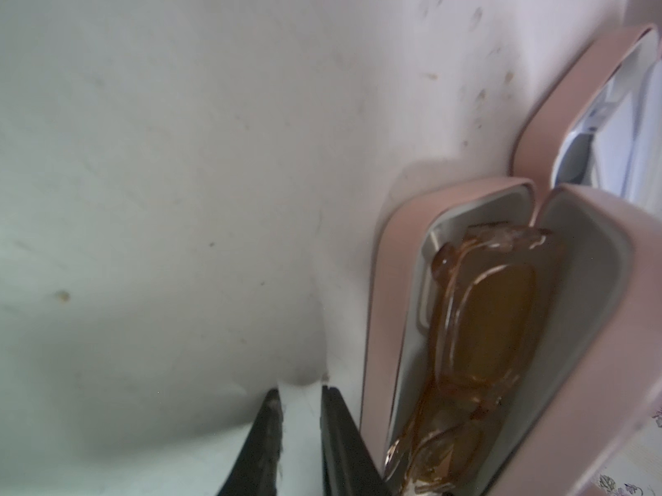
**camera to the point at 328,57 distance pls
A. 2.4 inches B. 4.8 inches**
A

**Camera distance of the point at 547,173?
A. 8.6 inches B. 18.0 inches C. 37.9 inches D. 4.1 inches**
D

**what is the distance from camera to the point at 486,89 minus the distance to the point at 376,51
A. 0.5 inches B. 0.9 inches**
B

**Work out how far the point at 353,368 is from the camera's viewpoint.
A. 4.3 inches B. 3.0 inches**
A

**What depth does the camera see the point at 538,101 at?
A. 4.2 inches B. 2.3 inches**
A

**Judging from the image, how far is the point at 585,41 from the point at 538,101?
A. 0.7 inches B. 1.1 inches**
B

